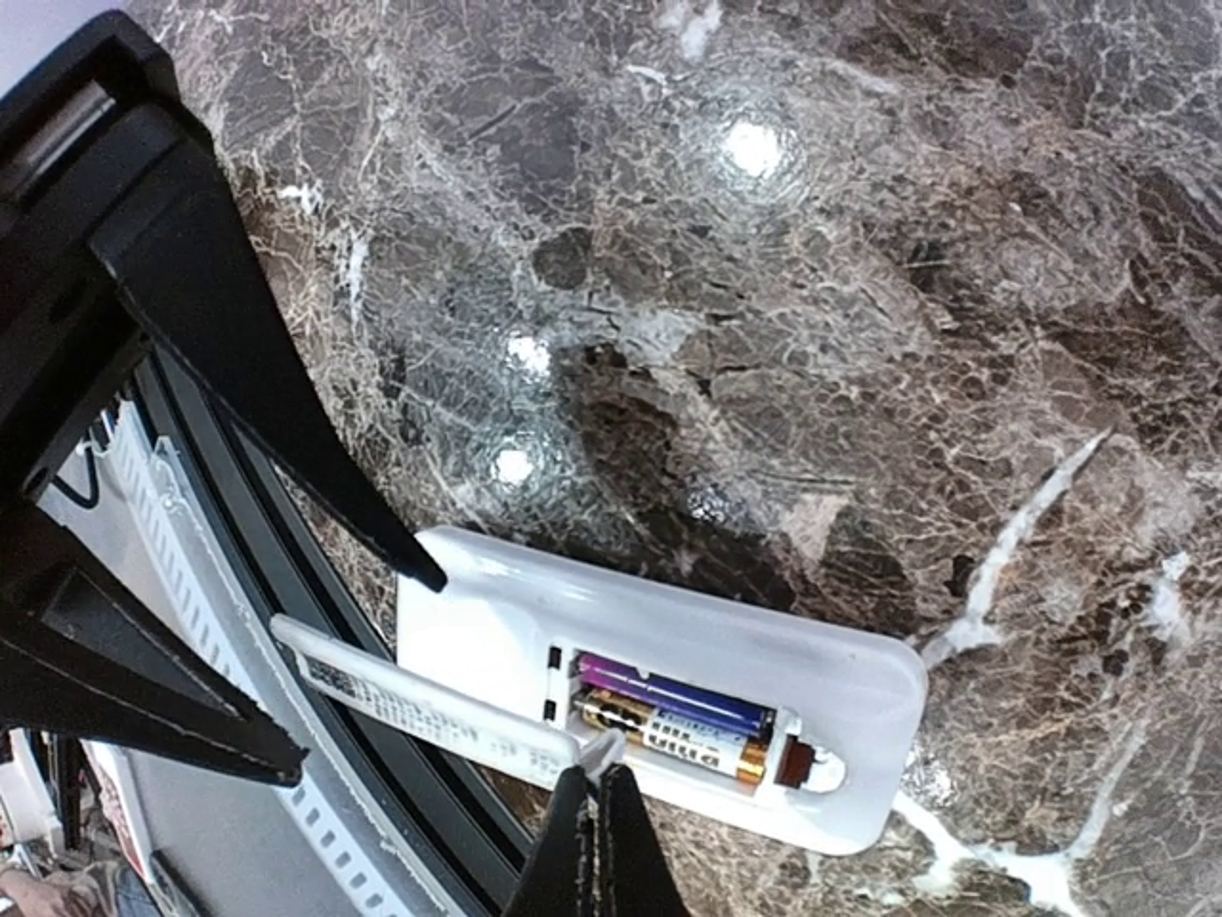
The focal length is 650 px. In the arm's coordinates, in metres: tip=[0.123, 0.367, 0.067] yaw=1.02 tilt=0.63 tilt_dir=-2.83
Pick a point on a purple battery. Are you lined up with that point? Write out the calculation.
Purple battery: pixel (711, 707)
Spot straight below the gripper: (685, 705)
Gap right in the picture ≈ 0.005 m
Gap up in the picture ≈ 0.001 m
Picture right, in the arm's axes = (cos(yaw), sin(yaw)) = (cos(1.02), sin(1.02)) = (0.523, 0.852)
Picture up, in the arm's axes = (-sin(yaw), cos(yaw)) = (-0.852, 0.523)
Move = gap right × picture right + gap up × picture up = 0.005 × (0.523, 0.852) + 0.001 × (-0.852, 0.523) = (0.002, 0.005) m
Goal = tip + move = (0.123, 0.367) + (0.002, 0.005) = (0.125, 0.372) m
Distance to move = √(0.002² + 0.005²) = 0.005 m
Lined up (within 0.02 m)? 0.005 < 0.02, so yes
